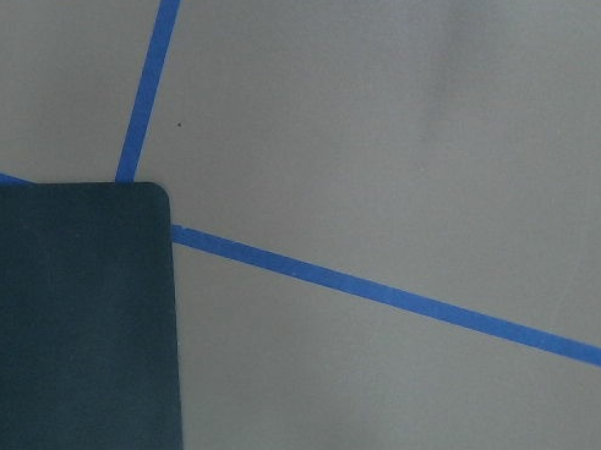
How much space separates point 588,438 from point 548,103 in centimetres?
18.7

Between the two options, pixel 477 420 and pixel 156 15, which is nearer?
pixel 156 15

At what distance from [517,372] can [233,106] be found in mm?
211

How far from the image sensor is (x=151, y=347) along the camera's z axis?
1.034 ft

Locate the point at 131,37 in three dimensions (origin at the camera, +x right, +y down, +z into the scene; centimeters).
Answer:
(-8.7, -9.7, 28.5)

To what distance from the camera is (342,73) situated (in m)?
0.287

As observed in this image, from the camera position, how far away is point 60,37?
28.6 centimetres

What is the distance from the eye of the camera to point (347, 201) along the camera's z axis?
11.79 inches

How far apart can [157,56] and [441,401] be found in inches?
9.51

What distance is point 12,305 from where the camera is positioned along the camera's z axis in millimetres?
311

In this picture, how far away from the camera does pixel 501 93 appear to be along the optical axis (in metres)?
0.288

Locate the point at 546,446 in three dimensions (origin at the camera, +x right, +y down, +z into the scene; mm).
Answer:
(137, 124, 324)

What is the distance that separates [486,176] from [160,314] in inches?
7.47

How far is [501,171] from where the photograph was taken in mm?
295

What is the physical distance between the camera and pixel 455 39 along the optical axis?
0.283m

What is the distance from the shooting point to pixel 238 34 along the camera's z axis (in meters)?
0.284

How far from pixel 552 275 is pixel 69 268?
0.260 meters

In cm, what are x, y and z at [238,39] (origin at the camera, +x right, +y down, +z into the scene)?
(-3.2, -9.5, 28.5)

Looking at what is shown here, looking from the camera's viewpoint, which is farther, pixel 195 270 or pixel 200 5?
pixel 195 270

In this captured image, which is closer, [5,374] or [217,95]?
[217,95]
